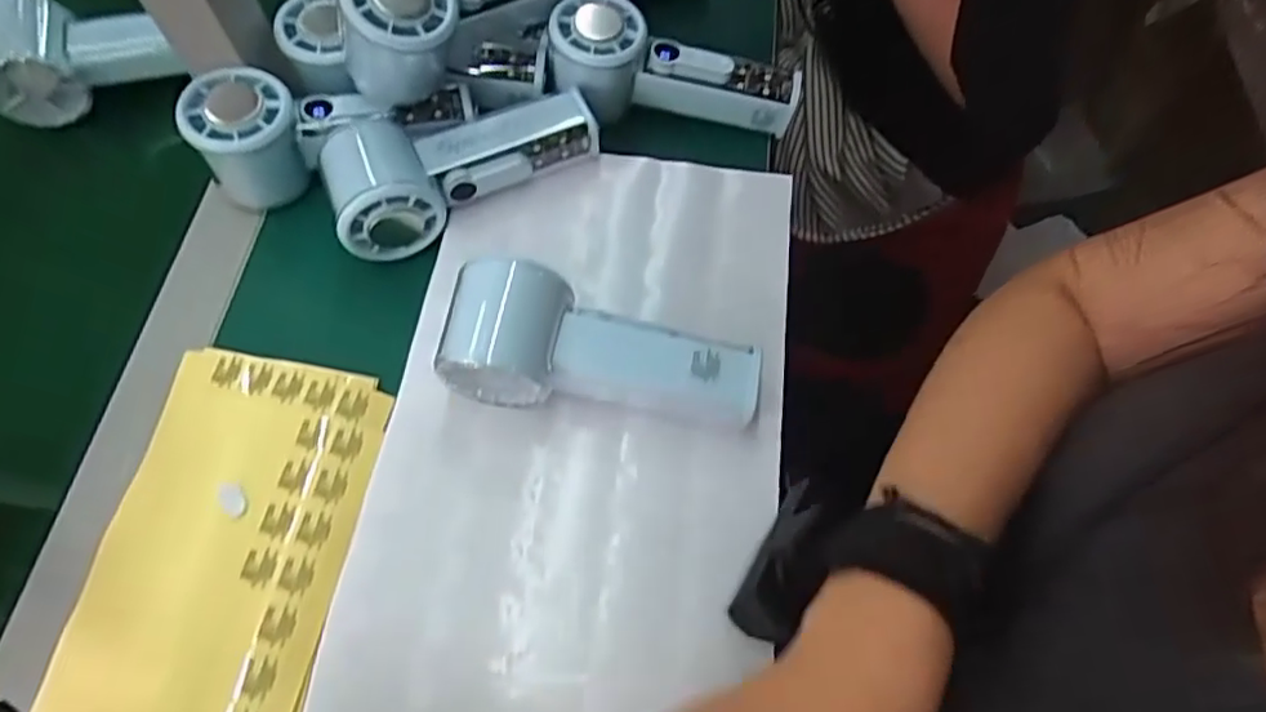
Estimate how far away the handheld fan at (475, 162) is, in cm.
41.9
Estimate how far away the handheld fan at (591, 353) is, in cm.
36.3
